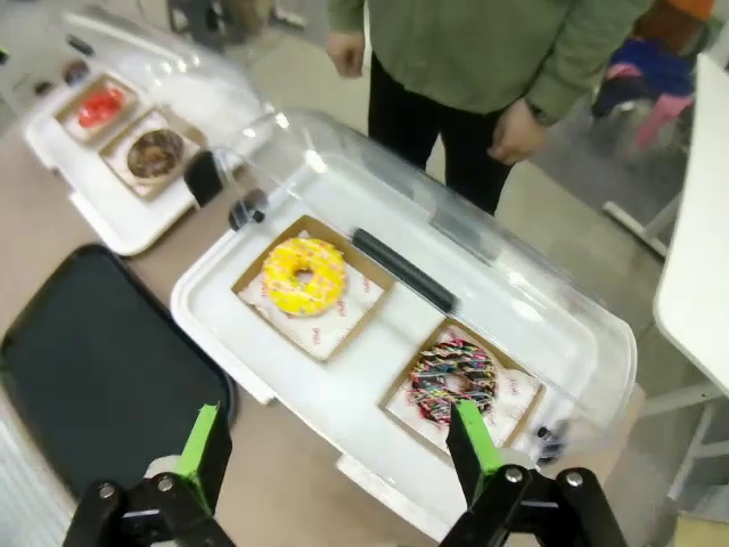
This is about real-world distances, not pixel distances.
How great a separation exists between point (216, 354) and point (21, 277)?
382 millimetres

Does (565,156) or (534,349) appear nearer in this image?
(534,349)

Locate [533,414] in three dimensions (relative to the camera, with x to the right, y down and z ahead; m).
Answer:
(0.185, 0.146, 0.413)

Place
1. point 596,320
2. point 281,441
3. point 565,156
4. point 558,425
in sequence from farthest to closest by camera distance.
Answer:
point 565,156 → point 281,441 → point 558,425 → point 596,320

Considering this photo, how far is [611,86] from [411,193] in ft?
6.020

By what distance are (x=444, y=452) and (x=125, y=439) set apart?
1.212ft

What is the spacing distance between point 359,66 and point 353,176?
58.3cm

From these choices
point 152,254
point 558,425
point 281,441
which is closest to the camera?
point 558,425

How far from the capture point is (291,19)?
7.100 ft

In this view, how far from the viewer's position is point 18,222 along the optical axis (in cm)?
51.7

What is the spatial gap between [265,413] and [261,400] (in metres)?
0.028

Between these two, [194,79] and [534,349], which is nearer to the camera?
[534,349]

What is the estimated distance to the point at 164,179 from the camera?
0.517m

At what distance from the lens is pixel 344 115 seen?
1.827m

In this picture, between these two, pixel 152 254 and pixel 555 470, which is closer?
pixel 555 470

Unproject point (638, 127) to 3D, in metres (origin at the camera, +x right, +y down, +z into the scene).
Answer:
(1.547, -0.875, 1.863)

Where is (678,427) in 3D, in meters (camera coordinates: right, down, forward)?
(1.222, 0.570, 1.207)

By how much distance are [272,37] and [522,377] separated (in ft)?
7.800

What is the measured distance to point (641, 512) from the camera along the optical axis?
42.65 inches

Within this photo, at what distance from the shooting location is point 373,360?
45.5 centimetres

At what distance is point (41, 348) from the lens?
0.443 metres

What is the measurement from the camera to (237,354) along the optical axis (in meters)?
0.452

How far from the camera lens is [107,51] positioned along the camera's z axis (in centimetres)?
40.1
